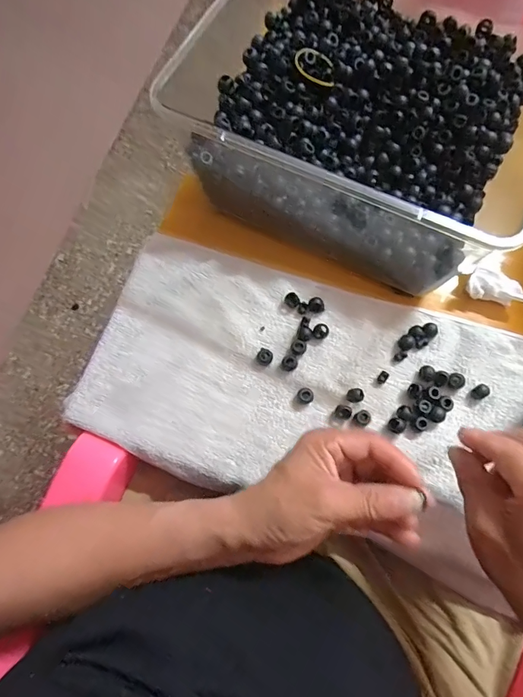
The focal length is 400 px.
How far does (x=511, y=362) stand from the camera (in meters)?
0.391

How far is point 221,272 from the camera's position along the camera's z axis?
423mm

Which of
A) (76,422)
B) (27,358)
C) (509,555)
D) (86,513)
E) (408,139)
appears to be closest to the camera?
(509,555)

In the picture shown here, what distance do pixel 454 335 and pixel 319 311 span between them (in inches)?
5.31

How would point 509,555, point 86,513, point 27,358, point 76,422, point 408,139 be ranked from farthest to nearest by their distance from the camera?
point 27,358
point 408,139
point 76,422
point 86,513
point 509,555

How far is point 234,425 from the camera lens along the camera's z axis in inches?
14.79

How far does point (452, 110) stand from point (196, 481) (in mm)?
436

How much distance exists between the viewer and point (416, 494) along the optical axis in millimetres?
258

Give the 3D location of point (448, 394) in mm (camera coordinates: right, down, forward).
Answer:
(176, 44, 377)

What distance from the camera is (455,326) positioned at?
402 millimetres

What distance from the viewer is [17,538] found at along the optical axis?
0.291 meters

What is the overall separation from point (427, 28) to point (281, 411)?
0.417 metres

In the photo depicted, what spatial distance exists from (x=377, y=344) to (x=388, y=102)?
247 mm

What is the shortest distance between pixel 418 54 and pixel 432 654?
0.569 m

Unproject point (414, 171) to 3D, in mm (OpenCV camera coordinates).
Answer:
(157, -181, 416)

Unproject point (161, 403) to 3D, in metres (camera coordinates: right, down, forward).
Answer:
(-0.096, 0.053, 0.386)

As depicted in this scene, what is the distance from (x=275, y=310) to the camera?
0.412m

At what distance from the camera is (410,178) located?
418 millimetres

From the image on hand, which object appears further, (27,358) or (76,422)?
(27,358)

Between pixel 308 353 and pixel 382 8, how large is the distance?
14.75 inches

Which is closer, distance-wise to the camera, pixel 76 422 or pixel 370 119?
pixel 76 422

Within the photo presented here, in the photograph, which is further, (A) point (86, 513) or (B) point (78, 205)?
(B) point (78, 205)

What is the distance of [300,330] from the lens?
1.307 ft
